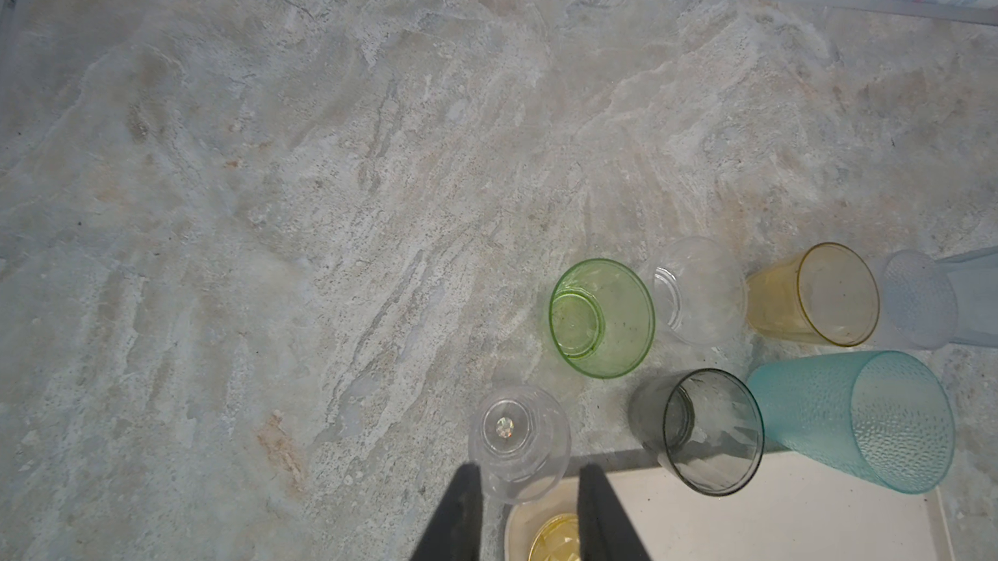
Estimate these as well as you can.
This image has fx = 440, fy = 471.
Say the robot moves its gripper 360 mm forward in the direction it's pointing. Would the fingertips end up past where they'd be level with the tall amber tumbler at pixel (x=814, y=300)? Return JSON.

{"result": true}

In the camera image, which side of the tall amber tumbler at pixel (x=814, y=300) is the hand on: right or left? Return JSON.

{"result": "left"}

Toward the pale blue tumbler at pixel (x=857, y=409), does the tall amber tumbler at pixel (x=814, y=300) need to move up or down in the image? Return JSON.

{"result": "down"}

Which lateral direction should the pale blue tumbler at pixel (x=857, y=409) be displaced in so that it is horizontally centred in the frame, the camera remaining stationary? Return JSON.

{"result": "left"}

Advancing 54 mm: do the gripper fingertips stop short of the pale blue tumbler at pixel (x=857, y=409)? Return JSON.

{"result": true}

